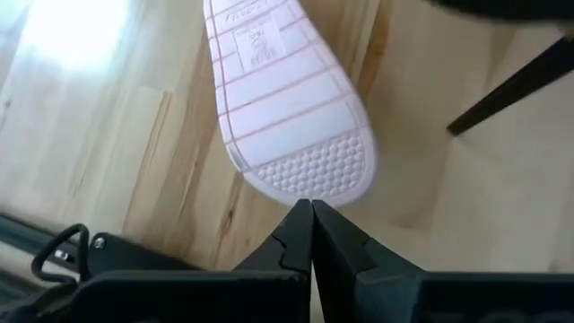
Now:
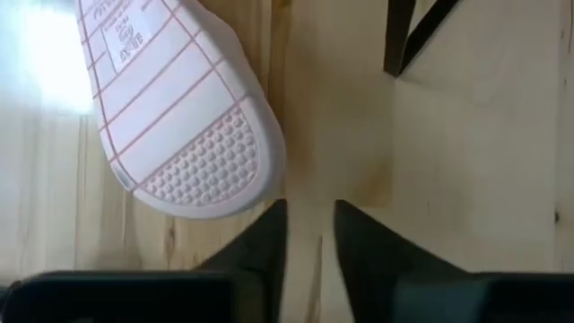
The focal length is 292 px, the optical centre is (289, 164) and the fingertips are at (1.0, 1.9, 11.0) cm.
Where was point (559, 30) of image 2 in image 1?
out of view
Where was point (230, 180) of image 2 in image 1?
[335, 184]
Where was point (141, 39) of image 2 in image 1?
[274, 53]
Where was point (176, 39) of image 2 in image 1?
[310, 64]
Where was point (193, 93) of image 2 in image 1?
[319, 110]
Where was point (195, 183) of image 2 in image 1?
[304, 179]
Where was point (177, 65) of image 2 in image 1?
[307, 85]
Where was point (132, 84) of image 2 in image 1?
[259, 86]
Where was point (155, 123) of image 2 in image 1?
[278, 123]
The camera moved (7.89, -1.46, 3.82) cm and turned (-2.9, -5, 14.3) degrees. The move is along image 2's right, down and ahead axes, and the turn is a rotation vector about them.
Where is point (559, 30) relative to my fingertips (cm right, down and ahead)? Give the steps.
In image 1: out of view, so can't triangulate
Depth ≈ 16.8 cm
Right of the camera ≈ 15.7 cm
Down from the camera ≈ -7.8 cm
From the fingertips = (right, down, depth) − fingertips = (15.7, -7.8, 16.8) − (1.0, 1.9, 11.0) = (14.7, -9.7, 5.8) cm
Between the fingers? no
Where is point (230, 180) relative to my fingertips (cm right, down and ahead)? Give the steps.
In image 1: (335, 184)
Lens distortion: small
Corrected for the turn = (335, 184) rotated by (2.9, 5, -14.3) degrees = (363, 154)
Parallax in x = 363 − 230 = 133 px
Pixels from centre = 363 − 289 = 74 px
Depth = (focal length × move right − pixels from centre × move ahead) ÷ parallax = (292 × 7.89 − 74 × 3.82) ÷ 133 = (2303.88 − 282.68) ÷ 133 = 2021.2 ÷ 133 = 15.2 cm
Right of the camera = (x − centre x) × depth ÷ focal length = (230 − 289) × 15.2 ÷ 292 = -3.1 cm
Down from the camera = (y − centre y) × depth ÷ focal length = (180 − 164) × 15.2 ÷ 292 = 0.8 cm
From the fingertips = (right, down, depth) − fingertips = (-3.1, 0.8, 15.2) − (1.0, 1.9, 11.0) = (-4.1, -1.1, 4.2) cm
Between the fingers? no
